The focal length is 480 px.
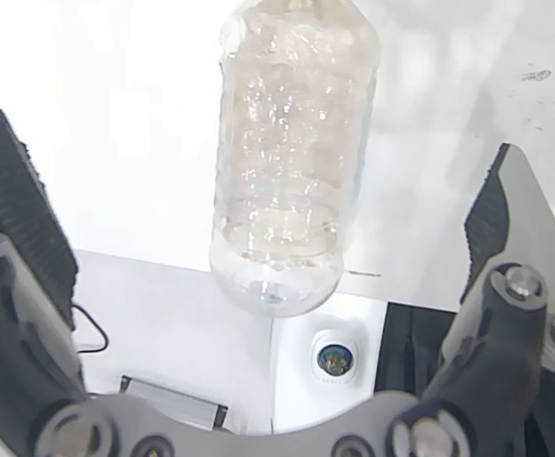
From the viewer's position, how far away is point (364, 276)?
0.30m

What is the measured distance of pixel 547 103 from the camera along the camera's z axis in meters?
0.23

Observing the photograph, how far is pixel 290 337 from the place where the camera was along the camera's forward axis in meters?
0.71

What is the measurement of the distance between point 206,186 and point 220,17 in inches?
3.83

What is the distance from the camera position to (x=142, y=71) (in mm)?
240

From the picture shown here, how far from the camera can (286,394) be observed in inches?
30.14

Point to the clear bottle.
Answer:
[289, 133]

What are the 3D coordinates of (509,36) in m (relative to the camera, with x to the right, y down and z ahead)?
(0.109, -0.088, 0.211)

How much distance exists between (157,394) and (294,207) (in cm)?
124.4

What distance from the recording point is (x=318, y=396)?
73.0 cm

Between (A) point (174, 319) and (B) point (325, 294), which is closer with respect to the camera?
(B) point (325, 294)

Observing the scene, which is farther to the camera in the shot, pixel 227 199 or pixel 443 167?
pixel 443 167

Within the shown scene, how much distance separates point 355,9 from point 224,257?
12.6 cm

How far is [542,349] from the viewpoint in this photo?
0.09 metres

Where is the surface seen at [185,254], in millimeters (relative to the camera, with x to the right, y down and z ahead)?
(-57, 16, 304)

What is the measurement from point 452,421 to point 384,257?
0.22 metres

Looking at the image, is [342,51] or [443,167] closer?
[342,51]

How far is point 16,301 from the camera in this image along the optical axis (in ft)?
0.27
